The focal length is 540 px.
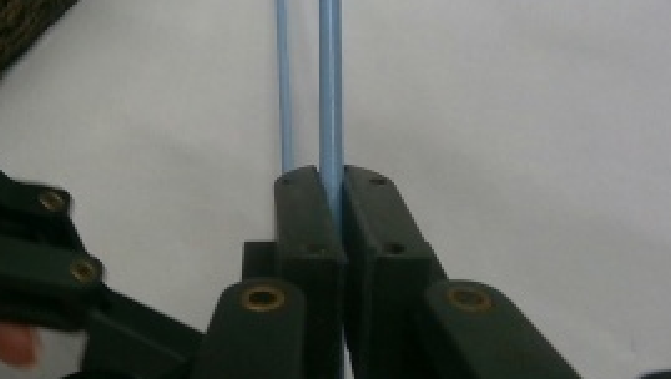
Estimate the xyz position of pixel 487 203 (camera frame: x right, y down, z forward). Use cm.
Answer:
(5.1, 0.5, 19.2)

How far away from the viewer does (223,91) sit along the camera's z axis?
0.237m

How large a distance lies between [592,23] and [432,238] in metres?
0.106

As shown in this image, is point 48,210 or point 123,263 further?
point 123,263

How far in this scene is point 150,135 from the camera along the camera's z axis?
0.766 feet

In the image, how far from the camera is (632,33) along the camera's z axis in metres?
0.211

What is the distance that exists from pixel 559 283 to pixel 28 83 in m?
0.257

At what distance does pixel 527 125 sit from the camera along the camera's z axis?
0.663ft

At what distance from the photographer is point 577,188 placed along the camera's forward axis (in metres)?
0.188

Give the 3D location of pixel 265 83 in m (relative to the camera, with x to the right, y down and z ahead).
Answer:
(-0.031, -0.046, 0.234)

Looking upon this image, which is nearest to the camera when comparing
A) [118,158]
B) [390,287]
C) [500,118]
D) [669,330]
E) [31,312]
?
[390,287]

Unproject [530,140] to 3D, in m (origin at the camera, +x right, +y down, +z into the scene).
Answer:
(0.068, -0.017, 0.199)

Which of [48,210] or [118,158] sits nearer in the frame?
[48,210]

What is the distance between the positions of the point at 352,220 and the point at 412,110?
13.1cm

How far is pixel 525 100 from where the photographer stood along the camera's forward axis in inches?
8.13

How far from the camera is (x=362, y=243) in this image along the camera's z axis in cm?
8.3

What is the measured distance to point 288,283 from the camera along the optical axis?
0.244ft

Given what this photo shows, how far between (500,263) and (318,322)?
0.382 feet

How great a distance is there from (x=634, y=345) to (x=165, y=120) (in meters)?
0.191

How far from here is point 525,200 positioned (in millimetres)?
189

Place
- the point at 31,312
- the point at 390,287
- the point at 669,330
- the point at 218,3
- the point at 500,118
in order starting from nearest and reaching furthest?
the point at 390,287 → the point at 31,312 → the point at 669,330 → the point at 500,118 → the point at 218,3

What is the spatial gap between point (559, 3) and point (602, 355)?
0.135 metres

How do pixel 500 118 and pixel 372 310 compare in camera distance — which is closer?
pixel 372 310
